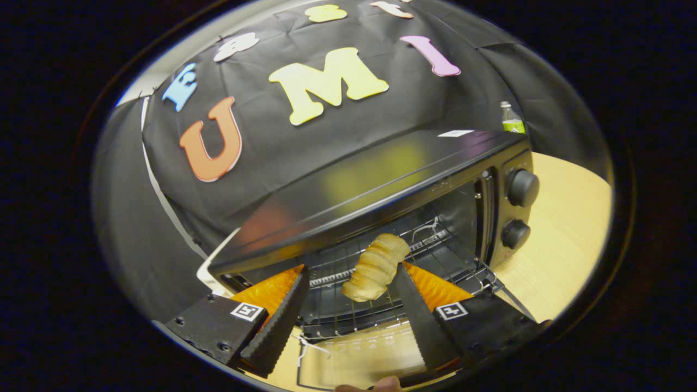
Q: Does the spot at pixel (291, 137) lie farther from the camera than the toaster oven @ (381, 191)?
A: yes
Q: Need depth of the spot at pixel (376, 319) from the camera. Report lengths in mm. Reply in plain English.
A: Its depth is about 175 millimeters.
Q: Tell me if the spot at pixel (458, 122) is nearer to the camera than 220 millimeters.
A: no
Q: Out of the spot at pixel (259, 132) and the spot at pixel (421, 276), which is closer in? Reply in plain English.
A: I'd say the spot at pixel (421, 276).
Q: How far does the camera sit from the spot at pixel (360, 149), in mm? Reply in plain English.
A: The spot at pixel (360, 149) sits about 507 millimeters away.
